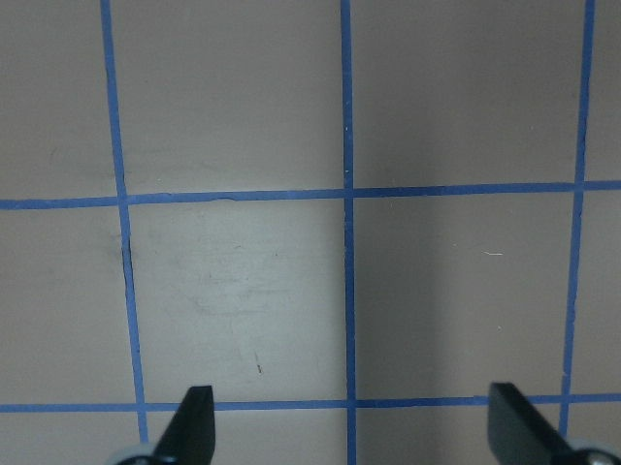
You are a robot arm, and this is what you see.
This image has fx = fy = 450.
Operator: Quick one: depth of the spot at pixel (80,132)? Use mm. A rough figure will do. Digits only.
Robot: 468
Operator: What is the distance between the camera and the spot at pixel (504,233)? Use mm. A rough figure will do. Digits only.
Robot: 477
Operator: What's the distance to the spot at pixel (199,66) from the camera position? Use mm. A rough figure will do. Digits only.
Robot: 456
